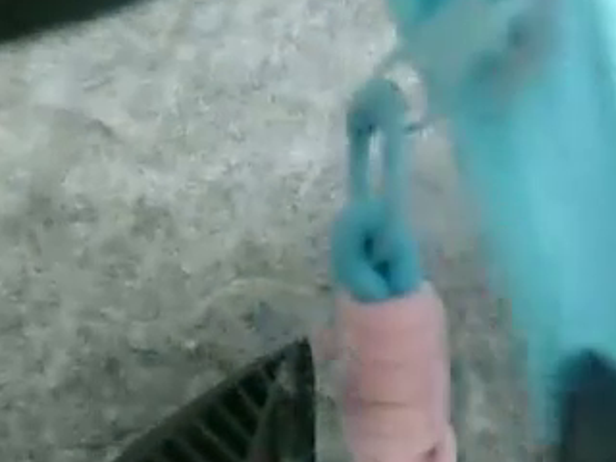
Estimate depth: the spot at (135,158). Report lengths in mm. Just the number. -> 189
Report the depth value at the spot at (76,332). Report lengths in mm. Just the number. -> 173
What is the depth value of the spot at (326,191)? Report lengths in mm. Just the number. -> 199
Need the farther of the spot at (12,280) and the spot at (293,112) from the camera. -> spot at (293,112)
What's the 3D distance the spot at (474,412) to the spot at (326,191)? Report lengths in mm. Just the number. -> 60
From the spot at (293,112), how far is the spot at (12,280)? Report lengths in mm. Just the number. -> 72
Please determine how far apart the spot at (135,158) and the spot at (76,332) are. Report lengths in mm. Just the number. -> 39
